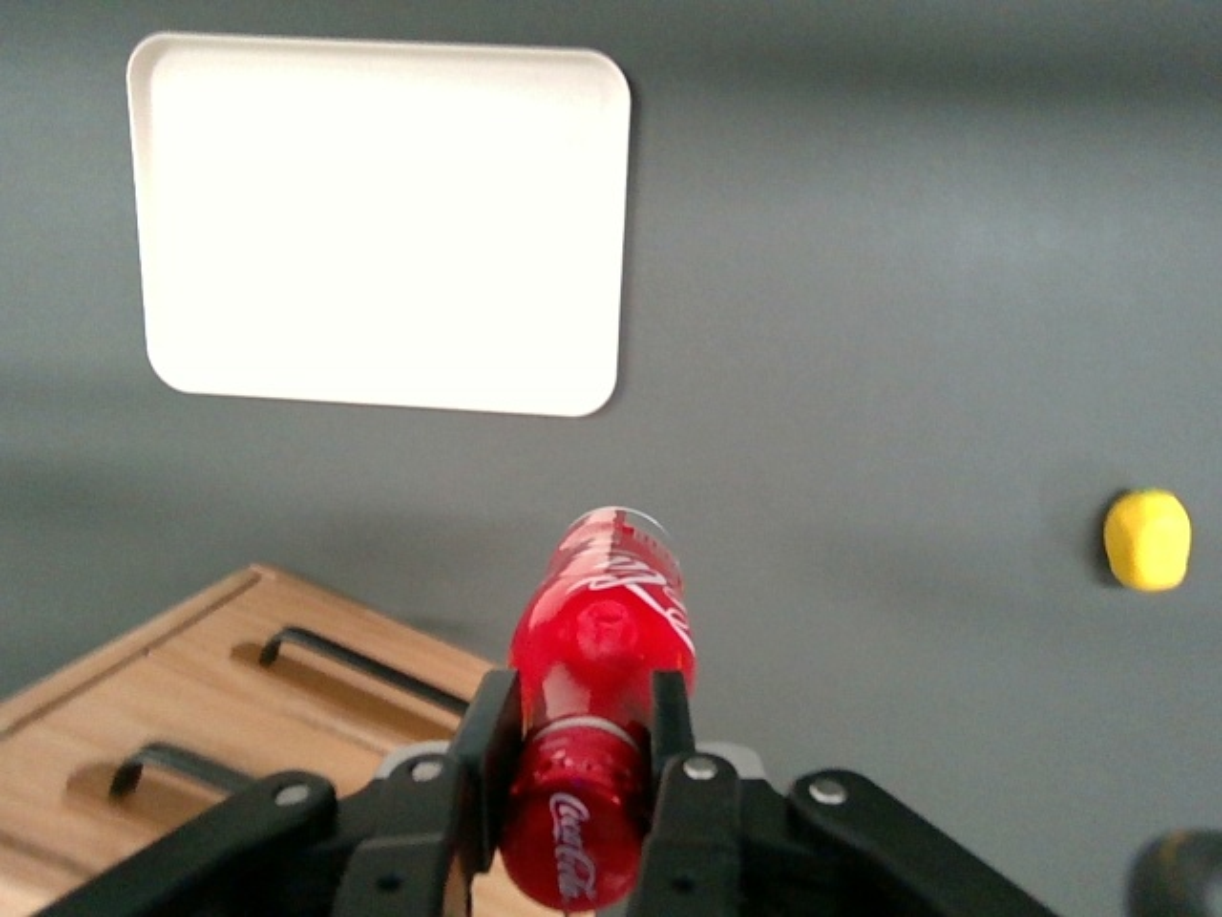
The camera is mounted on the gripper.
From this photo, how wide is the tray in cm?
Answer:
Around 27.2cm, I'd say.
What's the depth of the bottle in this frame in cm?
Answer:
The bottle sits about 14.9cm away.
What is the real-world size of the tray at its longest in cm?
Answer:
close to 38.3cm
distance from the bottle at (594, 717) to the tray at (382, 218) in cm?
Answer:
51.1cm
